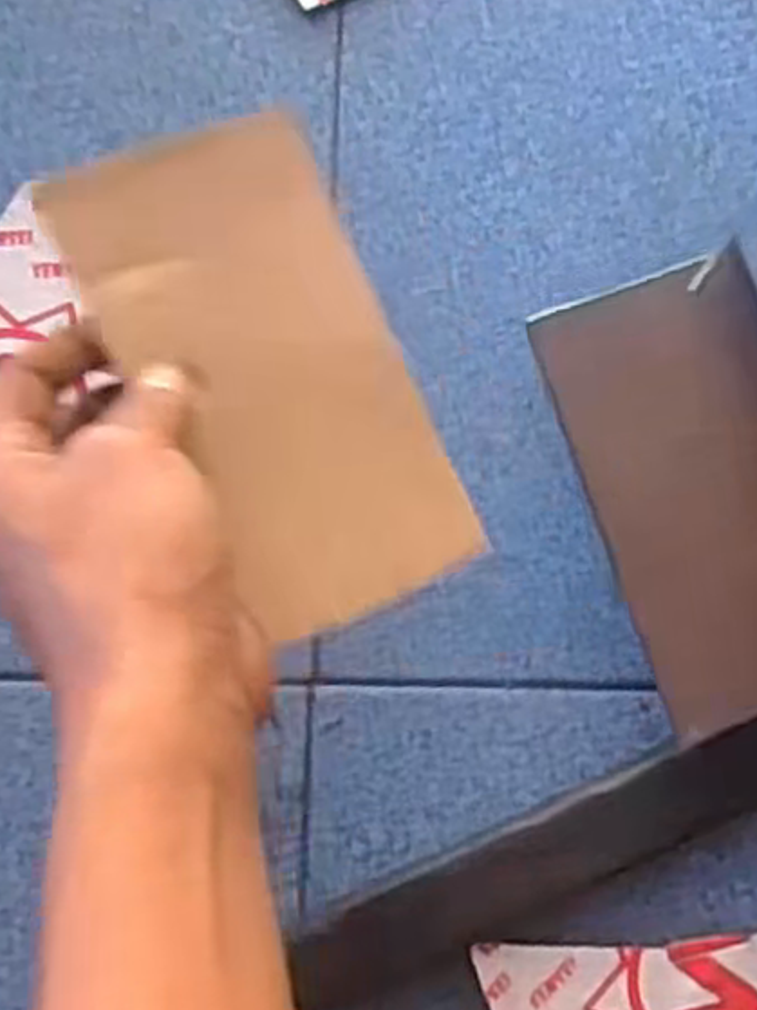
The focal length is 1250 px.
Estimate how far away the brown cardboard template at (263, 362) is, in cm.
39.3
